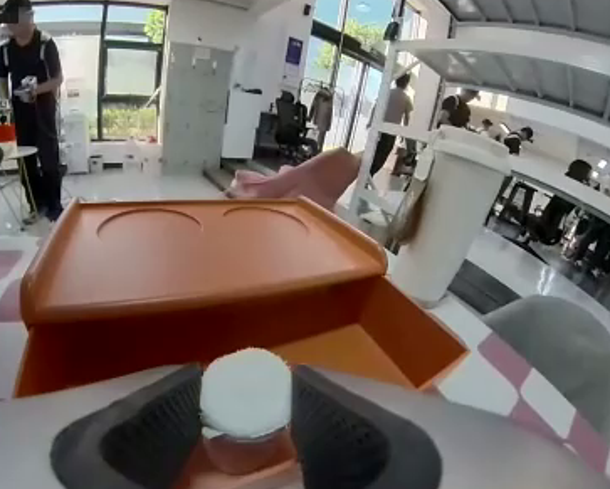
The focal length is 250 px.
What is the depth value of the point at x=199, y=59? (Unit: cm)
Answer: about 277.4 cm
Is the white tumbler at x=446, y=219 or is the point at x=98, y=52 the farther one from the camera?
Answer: the point at x=98, y=52
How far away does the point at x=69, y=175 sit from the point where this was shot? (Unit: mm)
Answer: about 2485 mm
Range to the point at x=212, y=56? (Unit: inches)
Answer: about 112.2 in
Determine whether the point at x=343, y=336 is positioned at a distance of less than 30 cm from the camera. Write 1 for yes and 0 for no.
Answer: 1
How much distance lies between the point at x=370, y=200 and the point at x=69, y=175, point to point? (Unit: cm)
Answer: about 378.5 cm
